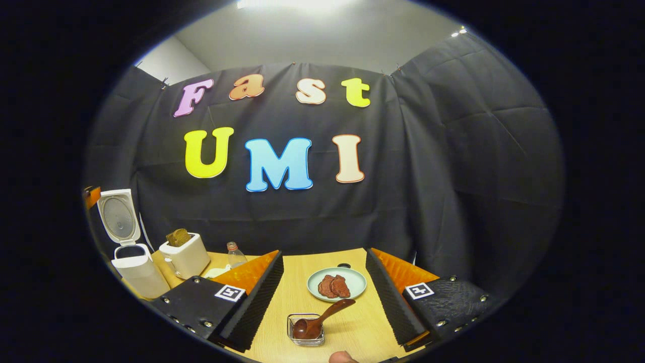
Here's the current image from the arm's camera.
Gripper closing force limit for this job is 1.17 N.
<question>What distance separates the worktop at (297, 282) from the camera?</question>
<answer>48.8 cm</answer>
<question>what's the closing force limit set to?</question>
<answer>1.17 N</answer>
<question>How far does the worktop at (297, 282) sit from the spot at pixel (314, 249)?</question>
<answer>39.1 cm</answer>
<question>Report the depth value at the spot at pixel (246, 115).</question>
<answer>79.0 cm</answer>
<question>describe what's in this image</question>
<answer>A fisheye view of a two-jawed gripper over a wooden table with a plate of brown food, a spoon on a clear dish and white appliances at the left, with colourful letters reading "Fast UMI" on a black curtain behind.</answer>
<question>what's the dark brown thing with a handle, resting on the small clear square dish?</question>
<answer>It looks like a brown spoon or small ladle.</answer>
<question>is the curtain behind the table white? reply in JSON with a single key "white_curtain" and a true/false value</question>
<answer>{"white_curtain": false}</answer>
